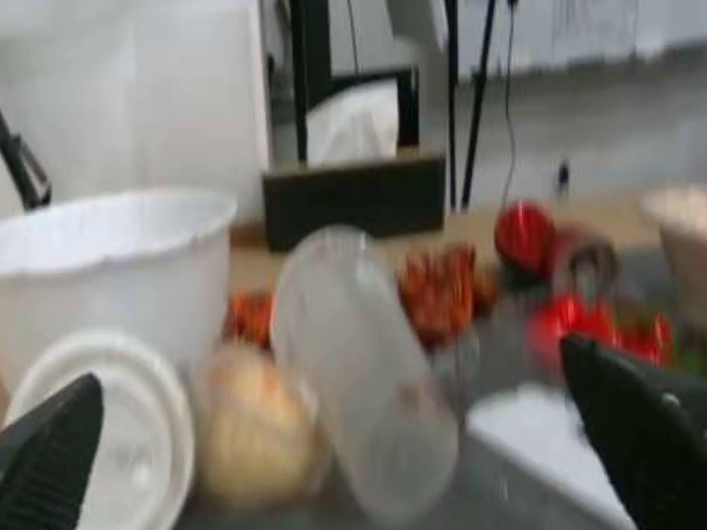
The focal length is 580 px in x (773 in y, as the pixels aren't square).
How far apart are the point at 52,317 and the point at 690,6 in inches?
119.03

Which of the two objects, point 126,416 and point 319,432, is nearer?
point 126,416

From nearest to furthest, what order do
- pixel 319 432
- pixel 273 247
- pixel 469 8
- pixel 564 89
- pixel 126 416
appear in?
pixel 126 416
pixel 319 432
pixel 273 247
pixel 469 8
pixel 564 89

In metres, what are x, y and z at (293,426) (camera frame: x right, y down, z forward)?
(-0.032, 0.064, 0.301)

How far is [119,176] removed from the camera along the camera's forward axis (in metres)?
0.77

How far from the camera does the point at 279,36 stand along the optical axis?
2.67m

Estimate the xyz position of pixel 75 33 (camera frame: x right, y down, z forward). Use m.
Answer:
(-0.361, -0.226, 0.731)

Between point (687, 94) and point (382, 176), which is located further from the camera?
point (687, 94)

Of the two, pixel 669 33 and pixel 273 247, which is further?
pixel 669 33

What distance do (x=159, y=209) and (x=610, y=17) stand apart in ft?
8.57

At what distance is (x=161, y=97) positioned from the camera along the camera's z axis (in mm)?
743

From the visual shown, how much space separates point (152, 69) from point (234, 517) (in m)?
0.56

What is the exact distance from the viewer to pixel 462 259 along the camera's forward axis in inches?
22.58

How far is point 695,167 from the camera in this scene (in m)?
3.23

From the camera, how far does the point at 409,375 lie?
0.28 m

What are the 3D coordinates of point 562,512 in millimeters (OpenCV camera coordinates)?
(101, 91, 291)

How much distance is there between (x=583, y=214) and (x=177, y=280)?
0.58 m

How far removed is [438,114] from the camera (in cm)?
287.8

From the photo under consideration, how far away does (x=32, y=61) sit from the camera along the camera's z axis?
2.394 feet

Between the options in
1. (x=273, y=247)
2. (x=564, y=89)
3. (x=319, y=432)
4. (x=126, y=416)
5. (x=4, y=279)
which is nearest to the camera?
(x=126, y=416)

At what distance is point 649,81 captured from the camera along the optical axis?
310.6cm

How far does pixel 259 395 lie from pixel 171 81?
0.53 meters

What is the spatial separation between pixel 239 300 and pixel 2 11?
496 millimetres
